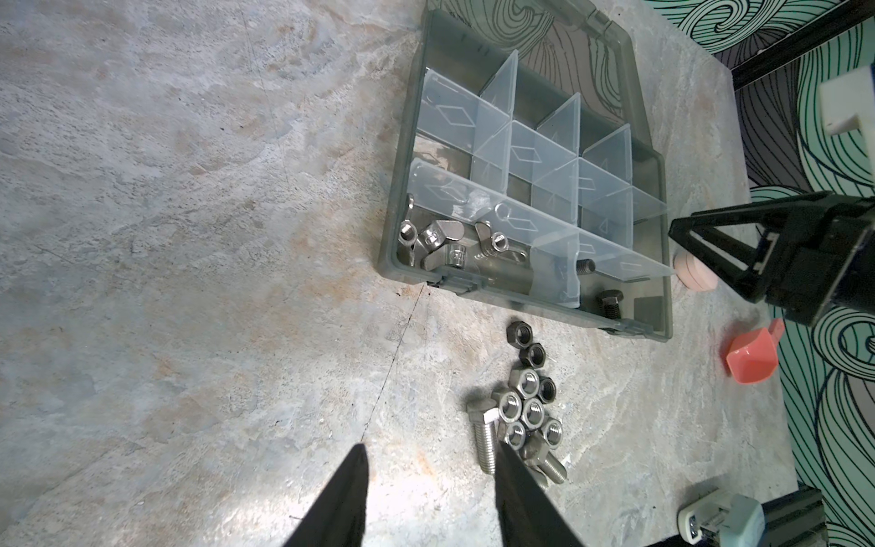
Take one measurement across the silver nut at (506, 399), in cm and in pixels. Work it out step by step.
True size ≈ 2.8 cm
Edges: (502, 388), (515, 421)
Size in pixels = sqrt((515 - 502)^2 + (421 - 388)^2) = 35 px
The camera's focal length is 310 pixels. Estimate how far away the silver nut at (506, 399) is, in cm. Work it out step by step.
Depth = focal length * true size / size in pixels = 310 * 2.8 / 35 = 24.8 cm
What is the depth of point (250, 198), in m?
0.205
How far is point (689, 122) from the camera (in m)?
0.496
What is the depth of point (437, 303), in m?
0.253
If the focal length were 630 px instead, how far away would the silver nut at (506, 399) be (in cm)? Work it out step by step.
Depth = focal length * true size / size in pixels = 630 * 2.8 / 35 = 50.4 cm
